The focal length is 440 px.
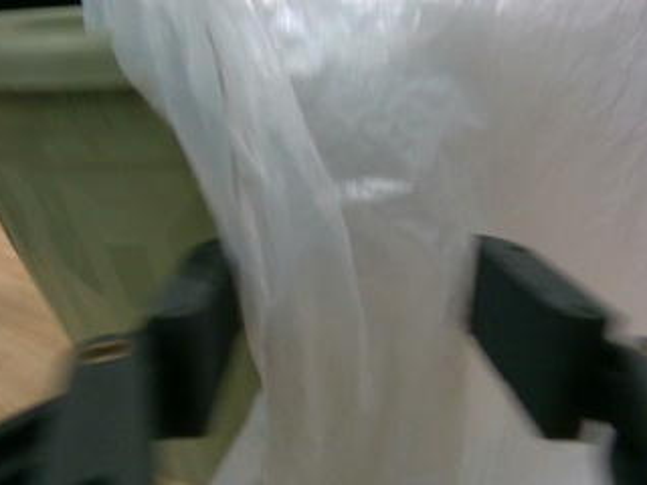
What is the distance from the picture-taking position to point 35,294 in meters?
0.341

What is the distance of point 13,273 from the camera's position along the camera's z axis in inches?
14.40

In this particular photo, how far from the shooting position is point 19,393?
25.7cm

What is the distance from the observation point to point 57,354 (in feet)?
0.932

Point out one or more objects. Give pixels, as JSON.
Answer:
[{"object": "bucket", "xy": [71, 203]}, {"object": "bag", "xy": [514, 152]}]
